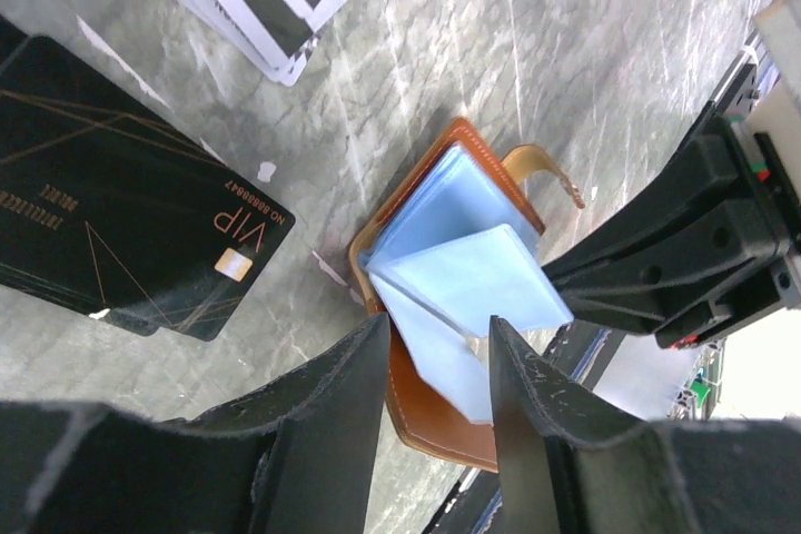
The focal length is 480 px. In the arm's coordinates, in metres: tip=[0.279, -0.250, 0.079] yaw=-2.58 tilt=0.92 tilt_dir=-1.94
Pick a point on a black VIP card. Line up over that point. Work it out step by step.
Black VIP card: at (136, 234)
Spot straight below the gripper: (318, 265)
Offset right in the picture: about -0.060 m
Offset up in the picture: about 0.028 m
Picture right, in the arm's axes = (cos(yaw), sin(yaw)) = (cos(-2.58), sin(-2.58)) = (-0.846, -0.533)
Picture up, in the arm's axes = (-sin(yaw), cos(yaw)) = (0.533, -0.846)
Move = offset right * picture right + offset up * picture up = -0.060 * (-0.846, -0.533) + 0.028 * (0.533, -0.846) = (0.066, 0.008) m
Goal = tip + move = (0.279, -0.250) + (0.066, 0.008) = (0.345, -0.242) m
Length of the move = sqrt(0.066^2 + 0.008^2) = 0.066 m
Lined up before the move (within 0.02 m)? 0.066 >= 0.02, so no
